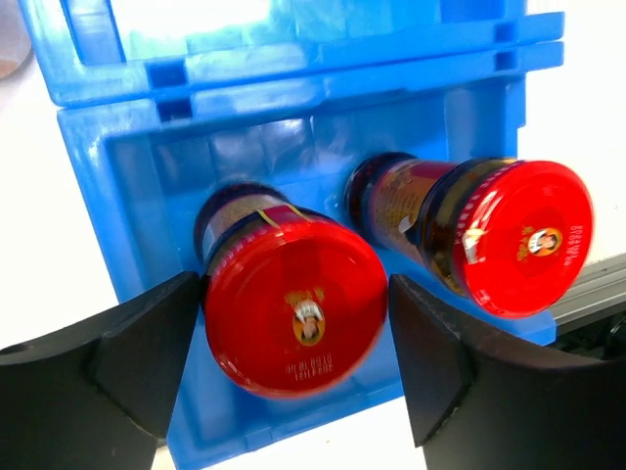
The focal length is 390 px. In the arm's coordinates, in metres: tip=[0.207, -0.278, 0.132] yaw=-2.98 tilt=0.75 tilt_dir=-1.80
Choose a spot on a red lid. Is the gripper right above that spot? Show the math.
Red lid: pixel (524, 227)
Where the gripper would land: (291, 281)
Error right in the image ≈ 0.087 m
Error up in the image ≈ 0.021 m
Image right, in the arm's axes = (cos(yaw), sin(yaw)) = (cos(-2.98), sin(-2.98)) = (-0.987, -0.161)
Image up, in the arm's axes = (-sin(yaw), cos(yaw)) = (0.161, -0.987)
Move = error right × image right + error up × image up = 0.087 × (-0.987, -0.161) + 0.021 × (0.161, -0.987) = (-0.082, -0.035) m
New position = tip + move = (0.207, -0.278) + (-0.082, -0.035) = (0.125, -0.313) m
Distance to move = √((-0.082)² + (-0.035)²) = 0.089 m
Lined up (within 0.02 m)? 0.089 ≥ 0.02, so no
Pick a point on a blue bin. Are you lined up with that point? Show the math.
Blue bin: pixel (281, 100)
Where the gripper would land: (291, 281)
Error right in the image ≈ -0.002 m
Error up in the image ≈ 0.067 m
Image right, in the arm's axes = (cos(yaw), sin(yaw)) = (cos(-2.98), sin(-2.98)) = (-0.987, -0.161)
Image up, in the arm's axes = (-sin(yaw), cos(yaw)) = (0.161, -0.987)
Move = error right × image right + error up × image up = -0.002 × (-0.987, -0.161) + 0.067 × (0.161, -0.987) = (0.013, -0.066) m
New position = tip + move = (0.207, -0.278) + (0.013, -0.066) = (0.220, -0.344) m
Distance to move = √(0.013² + (-0.066)²) = 0.067 m
Lined up (within 0.02 m)? 0.067 ≥ 0.02, so no
